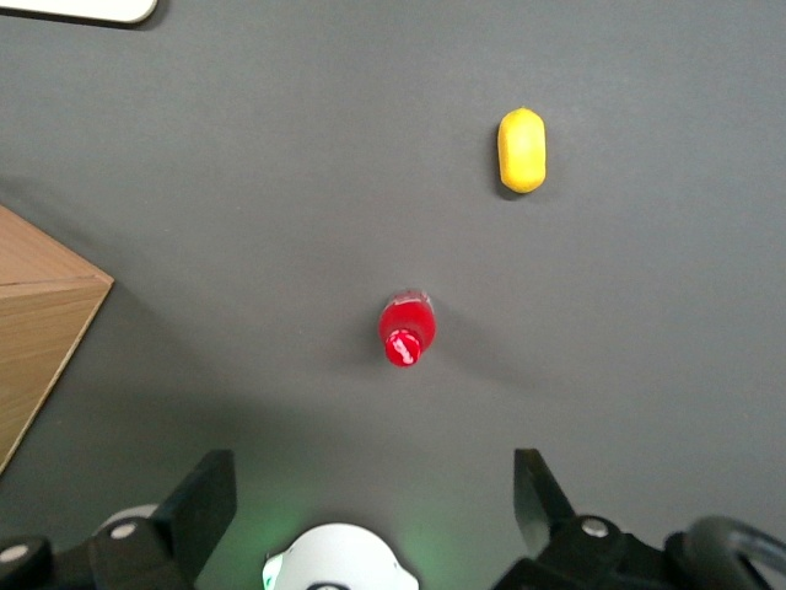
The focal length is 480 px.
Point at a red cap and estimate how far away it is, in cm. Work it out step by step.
Location: (402, 344)
Edge pixels: (386, 338), (418, 357)
Size in the image = √((418 - 386)² + (357 - 338)²) = 37 px
True size ≈ 2.8 cm
Distance = focal length · true size / size in the image = 480 · 2.8 / 37 = 36.3 cm
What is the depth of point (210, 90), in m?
0.51
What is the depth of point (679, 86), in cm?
49.4
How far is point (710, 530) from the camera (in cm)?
12.4
